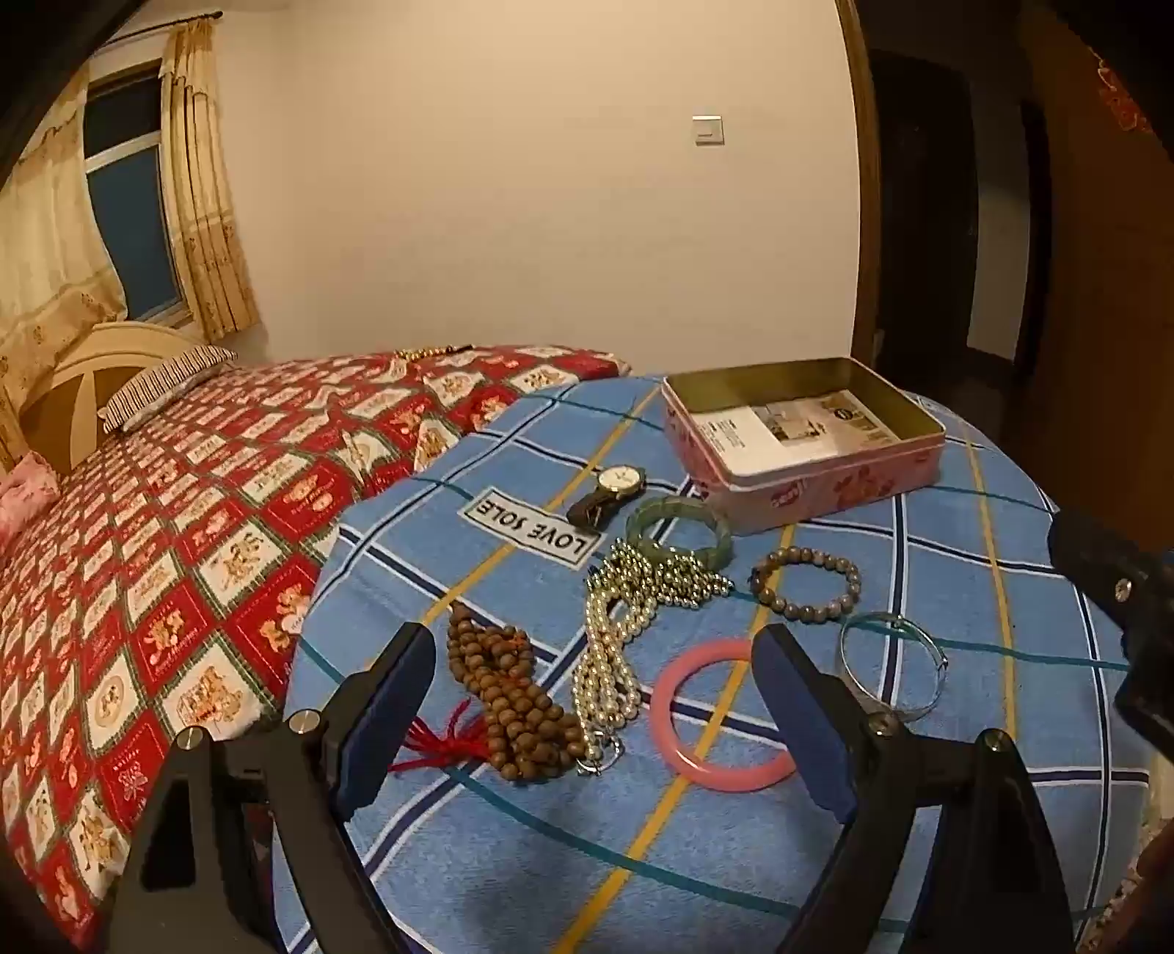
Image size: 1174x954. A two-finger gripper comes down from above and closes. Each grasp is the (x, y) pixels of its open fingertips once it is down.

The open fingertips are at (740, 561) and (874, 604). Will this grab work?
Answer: Yes

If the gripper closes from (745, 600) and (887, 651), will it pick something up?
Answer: No

